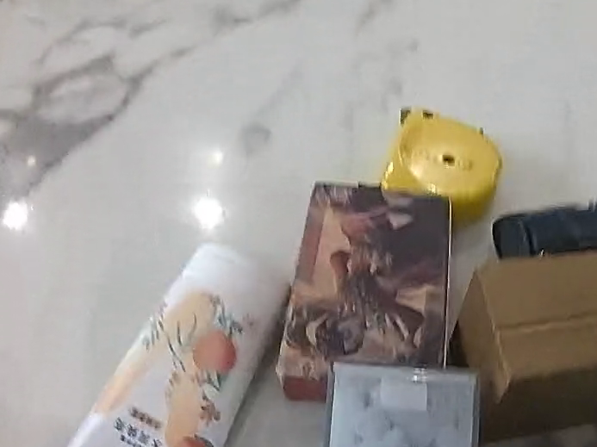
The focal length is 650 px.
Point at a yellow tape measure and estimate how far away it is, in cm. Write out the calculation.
Position in the image: (440, 155)
Opposite edges: (392, 149), (496, 187)
Apparent size = sqrt((496 - 392)^2 + (187 - 149)^2) = 111 px
Real size ≈ 4.7 cm
Depth = focal length * real size / apparent size = 650 * 4.7 / 111 = 27.5 cm
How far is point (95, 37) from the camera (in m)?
0.33
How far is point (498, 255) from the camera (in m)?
0.26
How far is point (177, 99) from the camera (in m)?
0.30
